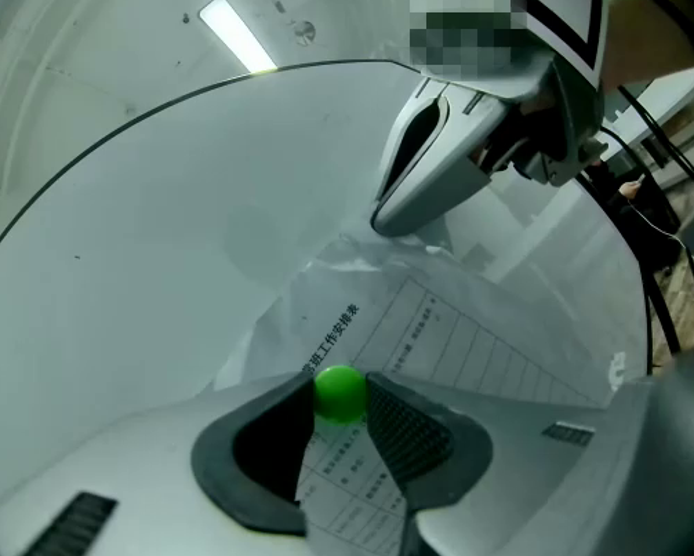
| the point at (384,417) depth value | 84 millimetres |
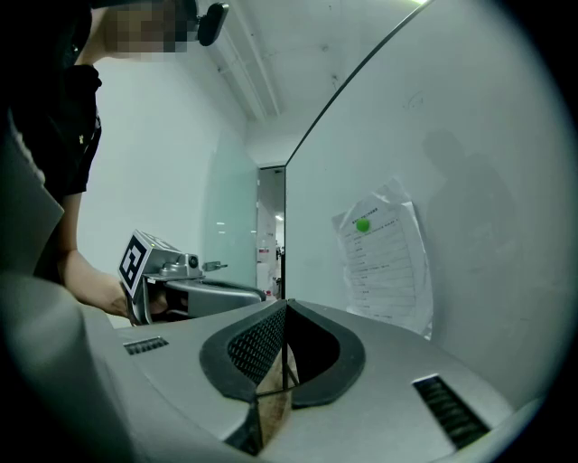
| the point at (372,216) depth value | 266 millimetres |
